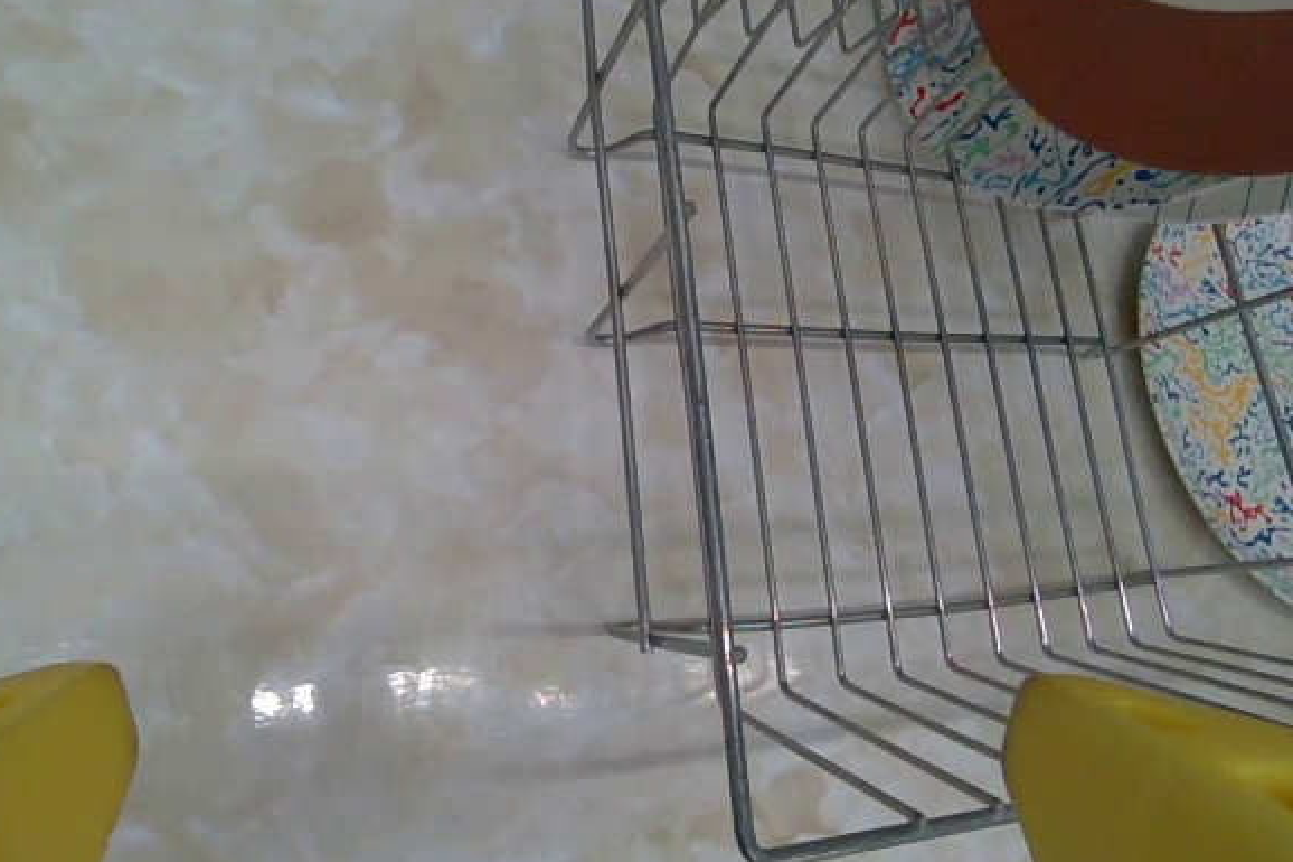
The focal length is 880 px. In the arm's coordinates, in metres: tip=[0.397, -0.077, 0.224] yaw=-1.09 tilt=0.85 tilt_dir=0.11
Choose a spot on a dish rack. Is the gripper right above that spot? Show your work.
Dish rack: pixel (931, 509)
Where the gripper would land: (318, 693)
Error right in the picture: about 0.251 m
Error up in the picture: about 0.075 m
Picture right, in the arm's axes = (cos(yaw), sin(yaw)) = (cos(-1.09), sin(-1.09)) = (0.462, -0.887)
Picture up, in the arm's axes = (-sin(yaw), cos(yaw)) = (0.887, 0.462)
Move = error right * picture right + error up * picture up = 0.251 * (0.462, -0.887) + 0.075 * (0.887, 0.462) = (0.182, -0.188) m
Goal = tip + move = (0.397, -0.077) + (0.182, -0.188) = (0.579, -0.265) m
Length of the move = sqrt(0.182^2 + (-0.188)^2) = 0.262 m
Lined up (within 0.02 m)? 0.262 >= 0.02, so no
